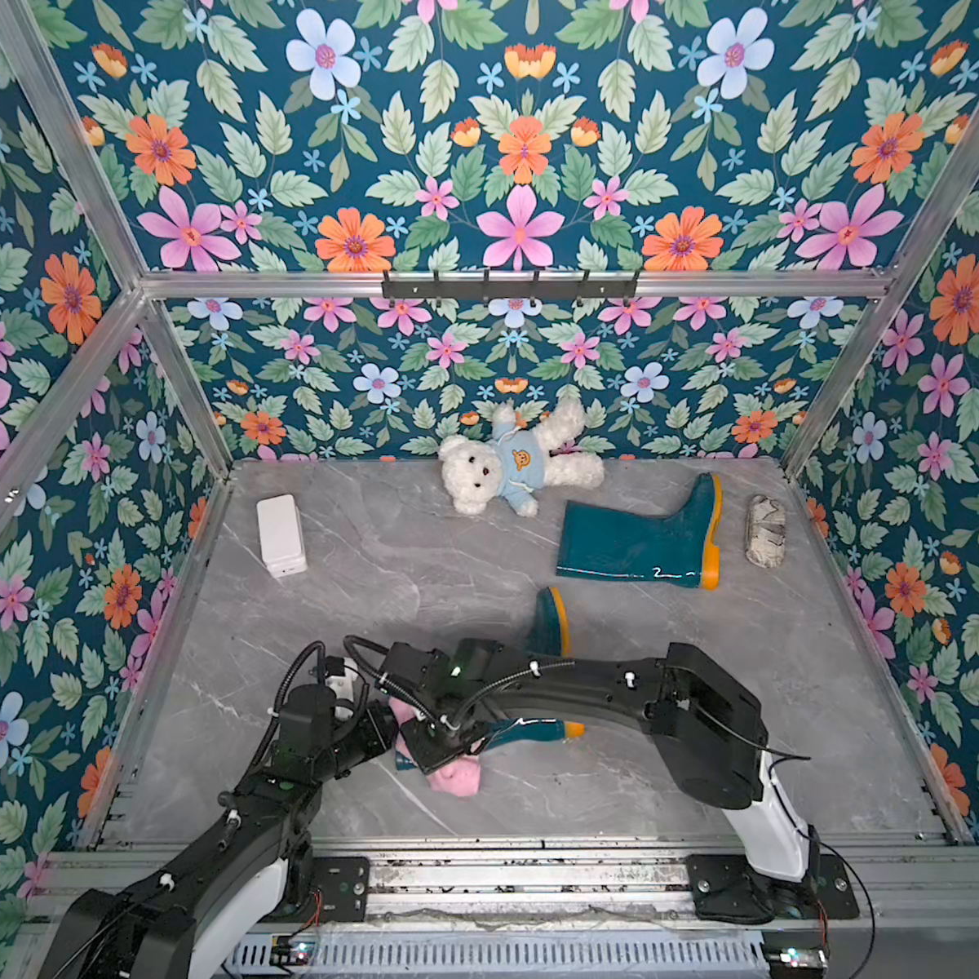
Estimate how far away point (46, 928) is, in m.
0.729
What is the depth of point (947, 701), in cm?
87.5
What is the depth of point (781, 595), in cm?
102.9
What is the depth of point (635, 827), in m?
0.800
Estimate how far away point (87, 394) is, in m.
0.874
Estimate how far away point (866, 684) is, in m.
0.929
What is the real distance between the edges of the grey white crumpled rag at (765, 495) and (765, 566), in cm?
14.6
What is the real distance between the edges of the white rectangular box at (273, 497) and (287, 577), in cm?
15.9
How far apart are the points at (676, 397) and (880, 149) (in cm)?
46.3
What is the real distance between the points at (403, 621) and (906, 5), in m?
1.041
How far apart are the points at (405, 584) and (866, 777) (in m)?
0.749
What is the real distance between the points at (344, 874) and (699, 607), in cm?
67.5
